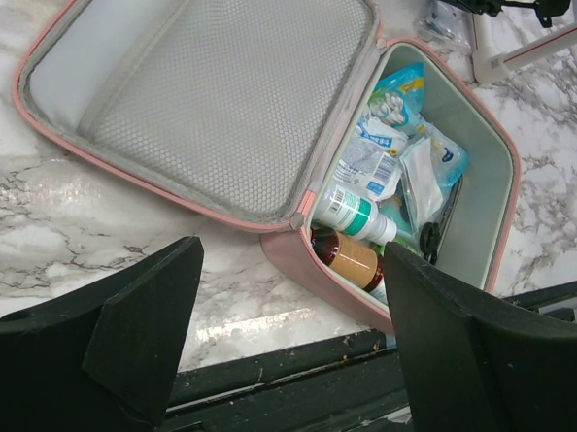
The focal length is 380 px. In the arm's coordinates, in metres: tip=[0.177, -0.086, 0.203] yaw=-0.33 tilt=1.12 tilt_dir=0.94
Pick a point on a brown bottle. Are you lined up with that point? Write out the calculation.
Brown bottle: at (356, 262)
Spot straight below the gripper: (176, 258)
Gap right in the picture: about 0.147 m
Gap up in the picture: about -0.004 m
Picture right, in the arm's axes = (cos(yaw), sin(yaw)) = (cos(-0.33), sin(-0.33)) = (0.946, -0.324)
Picture up, in the arm's axes = (-sin(yaw), cos(yaw)) = (0.324, 0.946)
Move = gap right * picture right + gap up * picture up = 0.147 * (0.946, -0.324) + (-0.004) * (0.324, 0.946) = (0.138, -0.051) m
New position = tip + move = (0.177, -0.086) + (0.138, -0.051) = (0.315, -0.137) m
Distance to move = sqrt(0.138^2 + (-0.051)^2) = 0.147 m
Lined up (within 0.02 m)? 0.147 >= 0.02, so no
